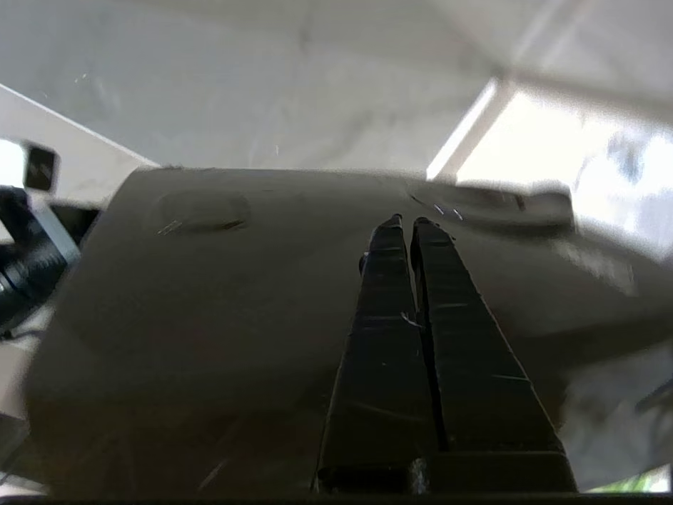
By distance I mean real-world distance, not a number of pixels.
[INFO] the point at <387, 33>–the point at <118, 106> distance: 15.7 inches.
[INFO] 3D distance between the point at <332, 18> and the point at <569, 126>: 14.5 inches.
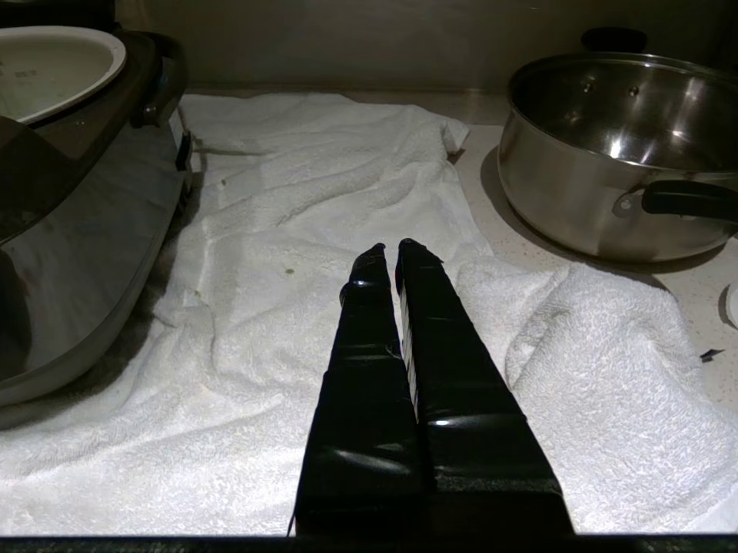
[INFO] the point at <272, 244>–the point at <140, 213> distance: 4.9 inches.
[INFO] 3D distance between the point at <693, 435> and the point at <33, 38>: 23.5 inches.
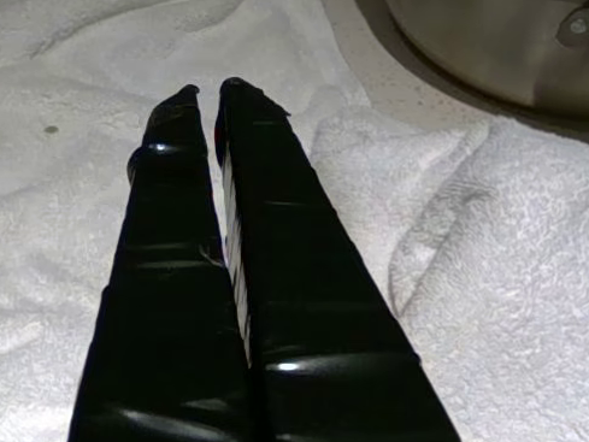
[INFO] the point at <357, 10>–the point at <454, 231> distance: 10.5 inches.
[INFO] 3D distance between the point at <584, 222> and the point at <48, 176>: 9.6 inches.
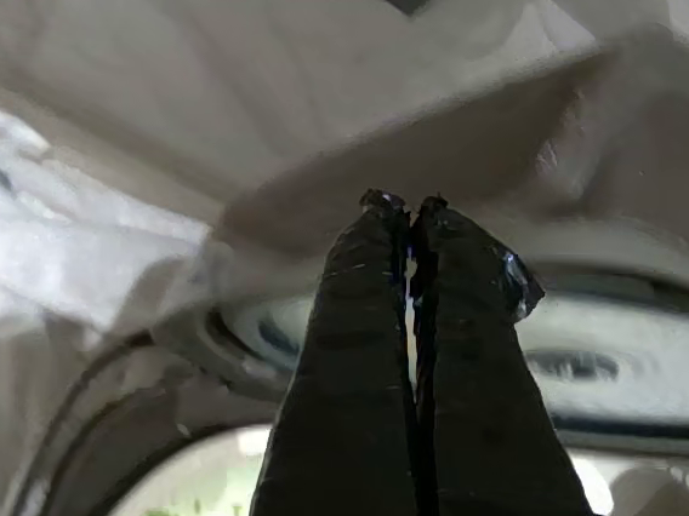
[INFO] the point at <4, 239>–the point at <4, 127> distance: 2.9 inches.
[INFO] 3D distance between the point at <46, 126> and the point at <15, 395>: 7.4 inches.
